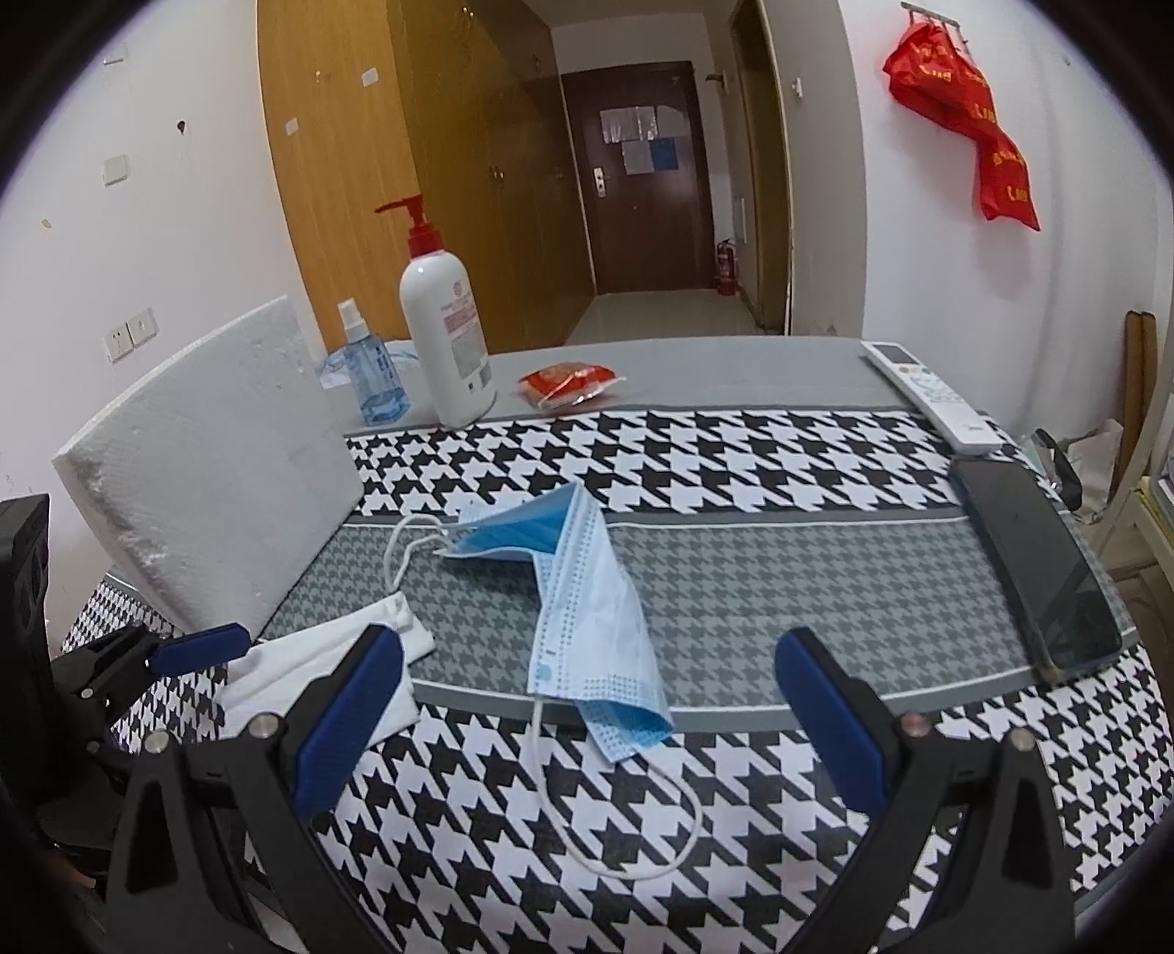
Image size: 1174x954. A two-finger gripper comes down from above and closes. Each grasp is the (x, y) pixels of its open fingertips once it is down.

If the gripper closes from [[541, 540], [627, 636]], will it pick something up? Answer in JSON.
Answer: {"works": false, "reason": "too_narrow"}

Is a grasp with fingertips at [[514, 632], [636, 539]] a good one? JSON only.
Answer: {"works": true}

